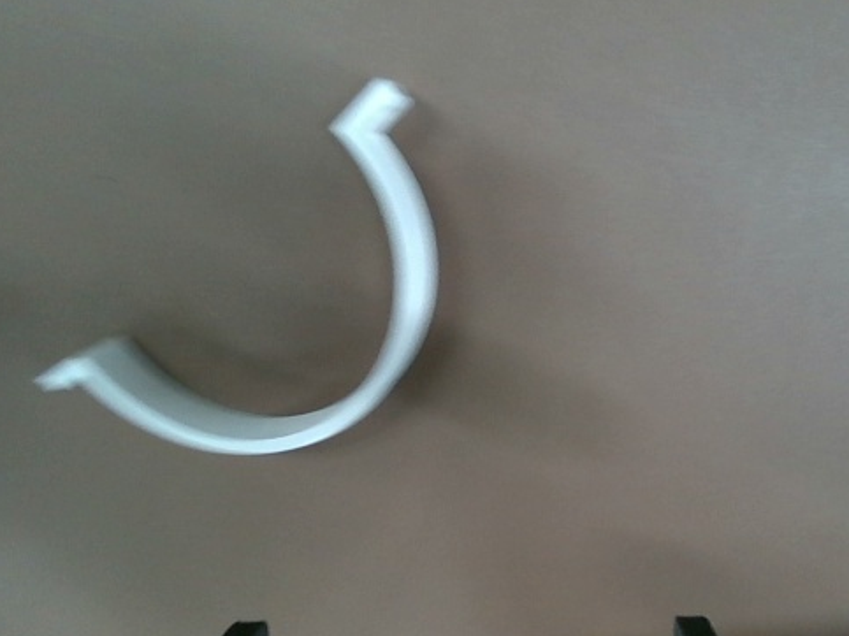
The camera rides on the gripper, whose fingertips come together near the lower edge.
Operator: What forward advance puts the fingertips level with the white plastic curved strip? Round it.
Robot: 13 centimetres.
Operator: In this camera frame, is the white plastic curved strip above or below where the gripper is pointing, i.e. should it move up or down?
Robot: Up.
Operator: which way to nudge the arm for the white plastic curved strip, left or right
Robot: Left.
